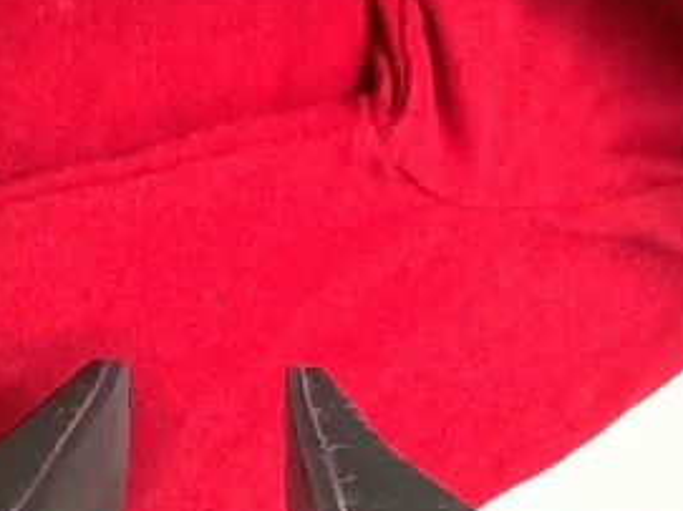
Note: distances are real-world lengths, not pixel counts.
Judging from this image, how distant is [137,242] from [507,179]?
4.37 inches

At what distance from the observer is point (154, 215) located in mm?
175

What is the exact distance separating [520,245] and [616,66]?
6.3 centimetres

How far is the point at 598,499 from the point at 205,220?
0.20 meters

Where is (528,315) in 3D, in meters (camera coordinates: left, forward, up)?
(-0.049, 0.268, -0.016)

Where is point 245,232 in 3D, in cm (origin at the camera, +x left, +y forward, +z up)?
(1.9, 19.2, 0.4)

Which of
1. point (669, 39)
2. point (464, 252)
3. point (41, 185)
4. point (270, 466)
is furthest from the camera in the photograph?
point (669, 39)

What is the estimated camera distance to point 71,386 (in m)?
0.13

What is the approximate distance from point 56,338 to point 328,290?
67 millimetres

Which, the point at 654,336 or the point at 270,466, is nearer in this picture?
the point at 270,466

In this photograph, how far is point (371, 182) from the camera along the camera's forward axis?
21.7 centimetres

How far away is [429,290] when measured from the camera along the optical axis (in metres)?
0.24

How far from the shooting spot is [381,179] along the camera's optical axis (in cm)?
21.9

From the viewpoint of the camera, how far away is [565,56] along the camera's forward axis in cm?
26.7

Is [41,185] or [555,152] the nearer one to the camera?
[41,185]

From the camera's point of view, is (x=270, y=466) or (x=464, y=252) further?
(x=464, y=252)

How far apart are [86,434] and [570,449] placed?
0.649ft

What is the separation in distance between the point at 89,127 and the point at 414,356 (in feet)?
0.33

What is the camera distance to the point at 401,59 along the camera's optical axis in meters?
0.22

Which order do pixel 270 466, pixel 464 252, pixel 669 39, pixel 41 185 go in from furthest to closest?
pixel 669 39, pixel 464 252, pixel 270 466, pixel 41 185

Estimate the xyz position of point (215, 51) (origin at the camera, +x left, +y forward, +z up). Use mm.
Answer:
(24, 187, 39)

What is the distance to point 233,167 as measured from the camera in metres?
0.19

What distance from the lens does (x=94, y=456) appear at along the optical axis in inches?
4.81
